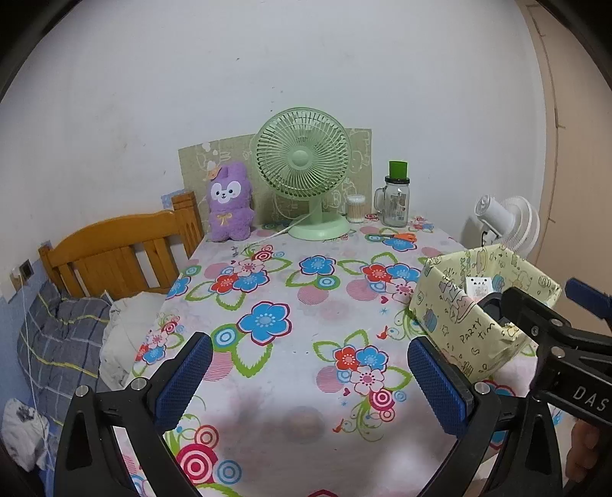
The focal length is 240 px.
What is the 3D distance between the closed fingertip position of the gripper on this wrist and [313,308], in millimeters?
240

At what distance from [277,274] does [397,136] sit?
58.0 cm

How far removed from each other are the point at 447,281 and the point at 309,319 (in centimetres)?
20.3

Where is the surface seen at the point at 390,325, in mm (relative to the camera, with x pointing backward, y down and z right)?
(-321, 85, 119)

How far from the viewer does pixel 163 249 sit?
2.246 feet

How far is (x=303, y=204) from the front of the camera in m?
0.72

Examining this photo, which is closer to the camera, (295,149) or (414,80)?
(295,149)

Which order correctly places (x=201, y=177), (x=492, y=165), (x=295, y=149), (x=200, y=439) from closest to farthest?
(x=200, y=439), (x=295, y=149), (x=201, y=177), (x=492, y=165)

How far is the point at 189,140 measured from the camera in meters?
0.56

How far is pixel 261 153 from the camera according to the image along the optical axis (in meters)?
0.47

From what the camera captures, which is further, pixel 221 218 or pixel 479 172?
pixel 479 172

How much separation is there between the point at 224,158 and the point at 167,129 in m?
0.22

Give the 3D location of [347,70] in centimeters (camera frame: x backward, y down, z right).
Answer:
(-51.3, -58.6, 11.5)

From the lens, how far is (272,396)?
0.784ft

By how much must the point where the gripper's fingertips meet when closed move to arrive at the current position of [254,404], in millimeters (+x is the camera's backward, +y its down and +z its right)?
(-99, 121, -61)

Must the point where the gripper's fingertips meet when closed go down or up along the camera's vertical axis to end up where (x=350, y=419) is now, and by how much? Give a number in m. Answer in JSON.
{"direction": "down", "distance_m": 0.125}

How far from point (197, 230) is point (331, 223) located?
0.41m

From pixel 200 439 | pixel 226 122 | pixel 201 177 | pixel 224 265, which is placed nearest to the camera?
pixel 200 439

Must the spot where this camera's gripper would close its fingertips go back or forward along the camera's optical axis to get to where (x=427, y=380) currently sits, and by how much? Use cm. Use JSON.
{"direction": "back", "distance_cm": 4.7}

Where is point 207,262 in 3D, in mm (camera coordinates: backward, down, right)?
(-528, -11, -241)

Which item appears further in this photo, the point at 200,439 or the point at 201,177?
the point at 201,177

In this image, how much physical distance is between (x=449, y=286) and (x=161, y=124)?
2.672ft

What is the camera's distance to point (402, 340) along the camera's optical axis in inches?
11.56

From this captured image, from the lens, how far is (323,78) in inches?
20.56

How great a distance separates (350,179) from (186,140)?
20.65 inches

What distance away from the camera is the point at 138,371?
0.835 ft

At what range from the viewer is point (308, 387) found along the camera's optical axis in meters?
0.25
